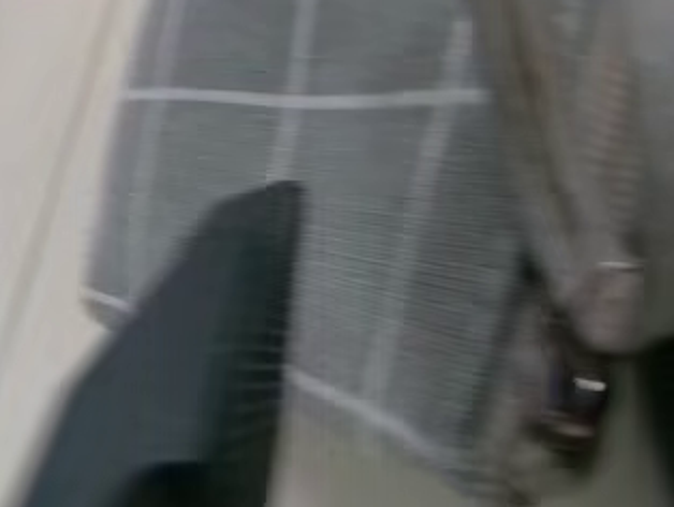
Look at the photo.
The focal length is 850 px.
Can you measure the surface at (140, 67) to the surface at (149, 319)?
10.9 cm
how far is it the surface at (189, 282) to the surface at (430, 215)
2.9 cm
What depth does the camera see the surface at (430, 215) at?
9.5 cm
